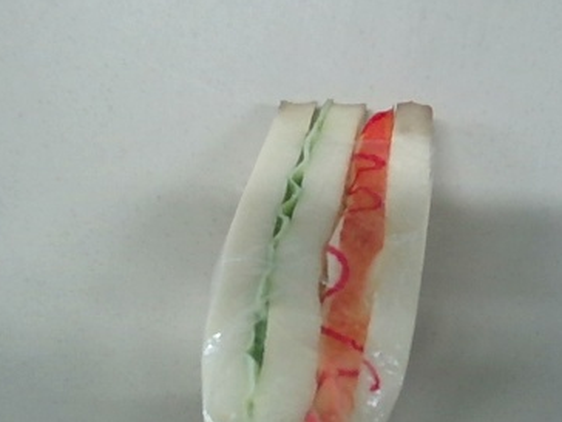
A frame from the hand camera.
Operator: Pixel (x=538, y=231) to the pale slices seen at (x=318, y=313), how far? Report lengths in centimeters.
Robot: 10.1 cm
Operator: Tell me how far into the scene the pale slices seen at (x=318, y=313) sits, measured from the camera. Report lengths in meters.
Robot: 0.137 m
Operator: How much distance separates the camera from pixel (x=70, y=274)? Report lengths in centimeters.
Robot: 21.4 cm
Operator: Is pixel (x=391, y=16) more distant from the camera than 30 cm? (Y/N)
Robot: N
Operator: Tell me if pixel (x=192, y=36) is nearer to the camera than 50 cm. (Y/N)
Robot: Y
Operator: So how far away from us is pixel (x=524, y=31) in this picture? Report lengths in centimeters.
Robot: 18.7 cm
